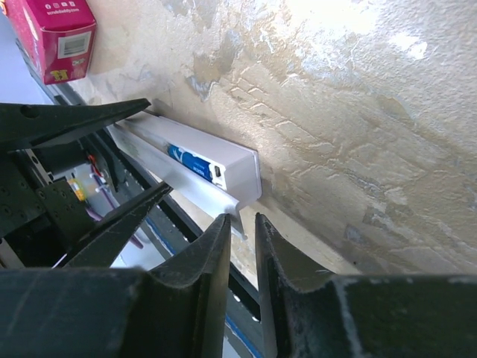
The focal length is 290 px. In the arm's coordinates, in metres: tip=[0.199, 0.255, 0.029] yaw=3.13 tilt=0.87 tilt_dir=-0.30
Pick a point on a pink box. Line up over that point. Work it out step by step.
Pink box: pixel (55, 31)
Spot straight below the gripper: (270, 200)
Error right in the image ≈ -0.193 m
Error up in the image ≈ 0.063 m
Image right, in the arm's axes = (cos(yaw), sin(yaw)) = (cos(3.13), sin(3.13)) = (-1.000, 0.012)
Image up, in the arm's axes = (-sin(yaw), cos(yaw)) = (-0.012, -1.000)
Move = error right × image right + error up × image up = -0.193 × (-1.000, 0.012) + 0.063 × (-0.012, -1.000) = (0.192, -0.065) m
Goal = tip + move = (0.199, 0.255) + (0.192, -0.065) = (0.391, 0.190) m
Distance to move = √(0.192² + (-0.065)²) = 0.203 m
Lined up already (within 0.02 m)? 0.203 ≥ 0.02, so no
